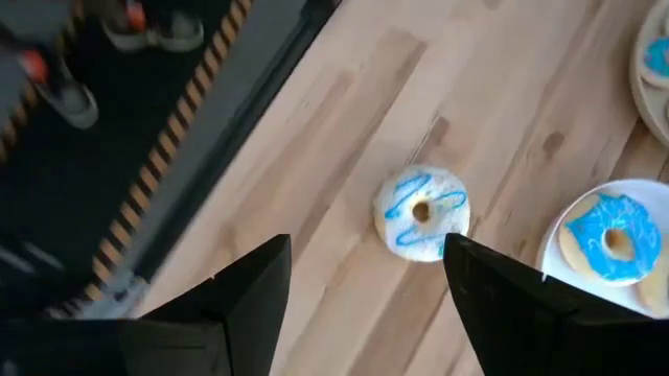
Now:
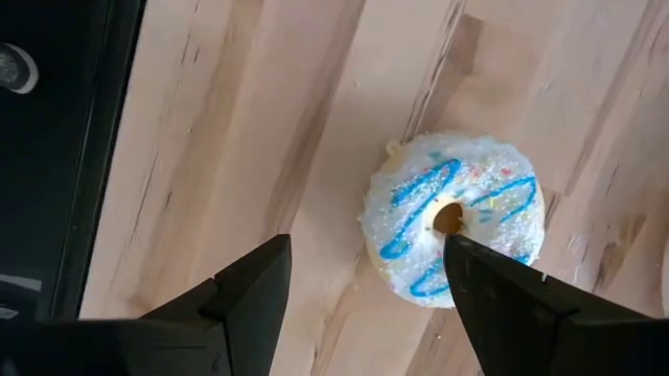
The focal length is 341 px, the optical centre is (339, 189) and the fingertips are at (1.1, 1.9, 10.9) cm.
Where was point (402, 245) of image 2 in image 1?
[396, 212]
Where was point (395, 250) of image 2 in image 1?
[392, 214]
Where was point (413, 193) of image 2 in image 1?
[406, 186]
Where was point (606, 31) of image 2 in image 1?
[507, 140]
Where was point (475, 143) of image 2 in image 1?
[439, 170]
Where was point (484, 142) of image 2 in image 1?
[443, 170]
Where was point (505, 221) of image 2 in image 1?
[449, 212]
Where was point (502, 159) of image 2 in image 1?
[451, 179]
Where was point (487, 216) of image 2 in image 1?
[441, 208]
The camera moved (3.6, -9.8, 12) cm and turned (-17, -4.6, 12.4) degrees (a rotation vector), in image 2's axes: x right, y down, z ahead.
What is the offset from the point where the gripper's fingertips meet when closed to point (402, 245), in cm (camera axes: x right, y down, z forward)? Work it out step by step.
Match in image 1: (396, 212)
Lens distortion: small
Without the rotation = (396, 212) rotated by (17, 4.6, -12.4) degrees = (419, 93)
Disparity in y = 93 - 245 = -152 px
Pixels from centre = 93 - 189 = -96 px
Depth = (focal length · move down - pixels from centre · move ahead) / disparity = (341 · (-9.8) - (-96) · 12) / (-152) = (-3341.8 - (-1152)) / (-152) = -2189.8 / (-152) = 14.4 cm
Right of the camera = (x - centre x) · depth / focal length = (402 - 339) · 14.4 / 341 = 2.7 cm
Down from the camera = (y - centre y) · depth / focal length = (245 - 189) · 14.4 / 341 = 2.4 cm
Offset = (right, down, depth) - fingertips = (2.7, 2.4, 14.4) - (1.1, 1.9, 10.9) = (1.6, 0.5, 3.5) cm
Between the fingers? no
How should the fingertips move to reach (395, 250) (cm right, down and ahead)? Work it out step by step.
Match in image 1: (392, 214)
Lens distortion: small
Without the rotation = (392, 214) rotated by (17, 4.6, -12.4) degrees = (415, 96)
Disparity in y = 96 - 250 = -154 px
Pixels from centre = 96 - 189 = -93 px
Depth = (focal length · move down - pixels from centre · move ahead) / disparity = (341 · (-9.8) - (-93) · 12) / (-154) = (-3341.8 - (-1116)) / (-154) = -2225.8 / (-154) = 14.5 cm
Right of the camera = (x - centre x) · depth / focal length = (395 - 339) · 14.5 / 341 = 2.4 cm
Down from the camera = (y - centre y) · depth / focal length = (250 - 189) · 14.5 / 341 = 2.6 cm
Offset = (right, down, depth) - fingertips = (2.4, 2.6, 14.5) - (1.1, 1.9, 10.9) = (1.3, 0.7, 3.6) cm
Between the fingers? no
